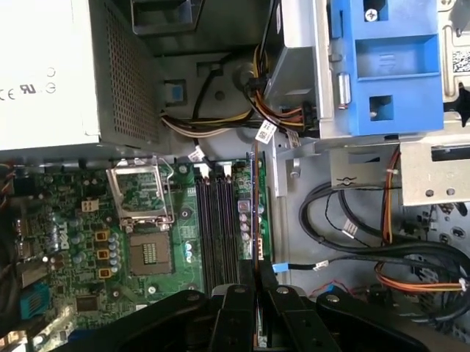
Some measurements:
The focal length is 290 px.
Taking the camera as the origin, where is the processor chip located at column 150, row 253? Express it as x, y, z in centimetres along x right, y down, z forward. (-8.3, 7.3, 28.5)
